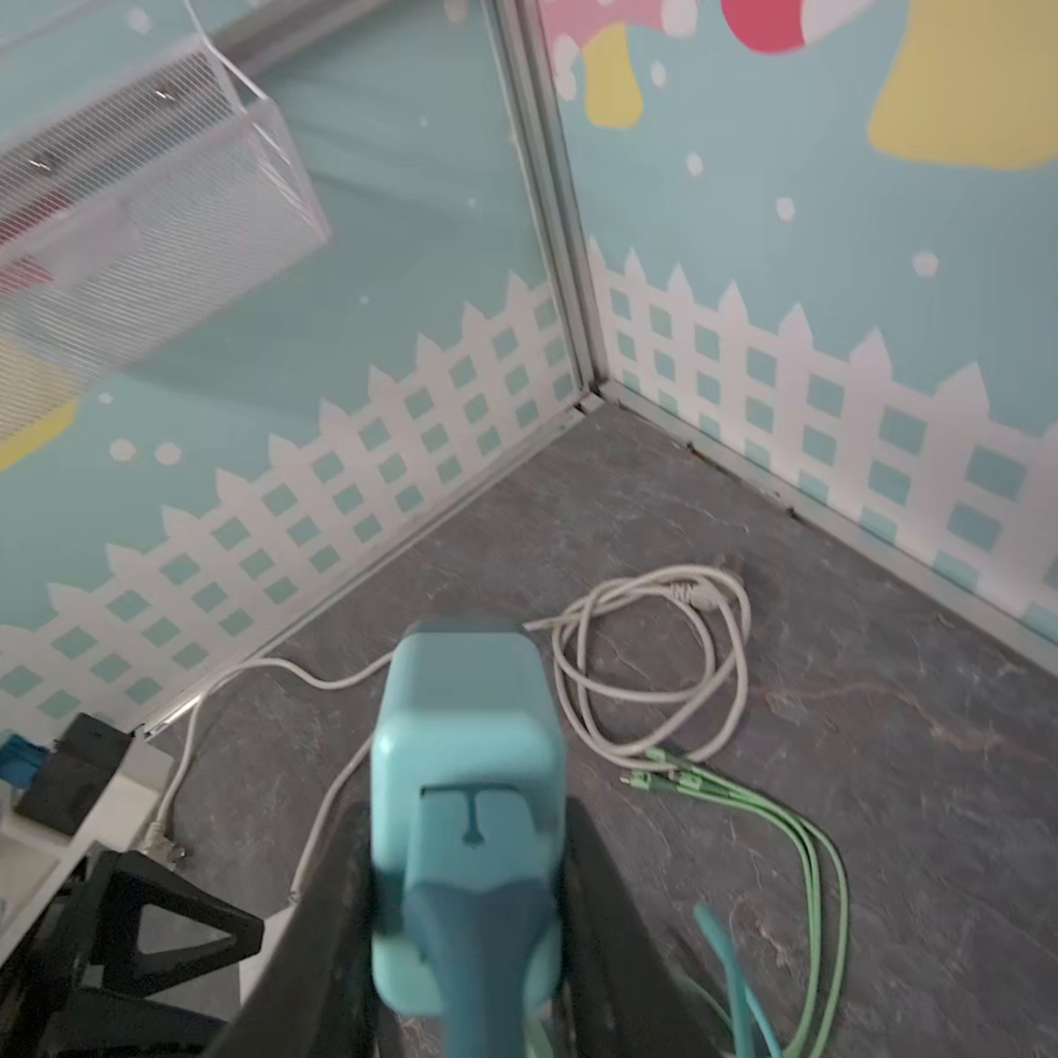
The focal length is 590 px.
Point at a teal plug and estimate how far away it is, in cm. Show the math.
Location: (467, 747)
Endpoints: (371, 839), (563, 839)
Size in the image = 563 - 371 = 192 px
Actual size ≈ 2.6 cm
Depth = focal length × actual size / size in the image = 590 × 2.6 / 192 = 8.0 cm
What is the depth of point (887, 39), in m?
0.304
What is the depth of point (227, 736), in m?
0.567
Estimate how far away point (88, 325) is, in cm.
34.7
